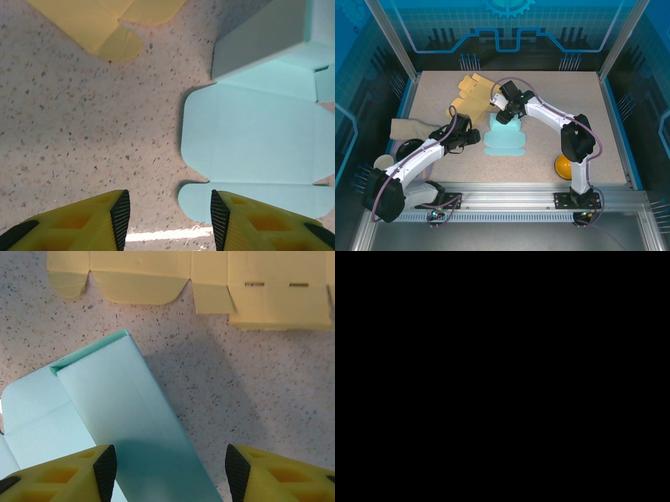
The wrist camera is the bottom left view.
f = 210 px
How far is the yellow sheet near x=184, y=282 from where the picture was taken?
0.208 m
Measure the spot at pixel x=239, y=365 to the yellow sheet near x=184, y=282, straight line.
0.102 m
Could you work out the distance between the spot at pixel x=257, y=399 and the spot at pixel x=253, y=419?
0.021 m
For this image, determine the depth of the spot at pixel x=257, y=399.
0.211 m
How far does the spot at pixel x=248, y=402 lie from the point of view of this shot?
0.210 m
How far from the camera would you say the spot at pixel x=303, y=351 is?
0.219 m
